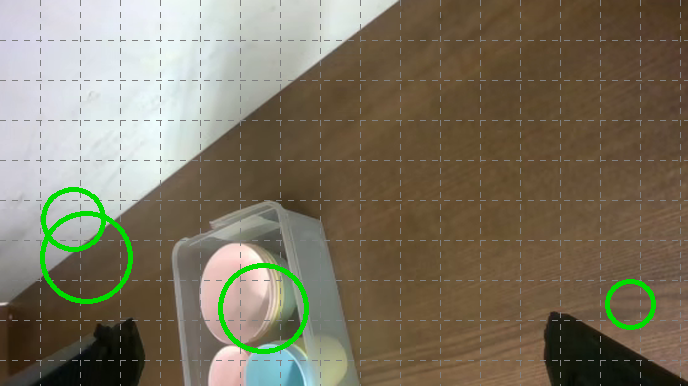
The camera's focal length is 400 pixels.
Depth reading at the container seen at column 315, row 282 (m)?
It's roughly 0.443 meters from the lens.
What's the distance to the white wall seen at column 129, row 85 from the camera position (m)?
Close to 0.485 meters.
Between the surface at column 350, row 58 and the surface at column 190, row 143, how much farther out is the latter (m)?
The gap is 0.100 meters.
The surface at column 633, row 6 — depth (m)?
Depth: 0.374 meters.
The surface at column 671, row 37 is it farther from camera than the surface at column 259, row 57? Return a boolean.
False
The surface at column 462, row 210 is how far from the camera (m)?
Maybe 0.426 meters.
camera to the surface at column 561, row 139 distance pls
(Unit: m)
Roughly 0.387 meters from the viewpoint.
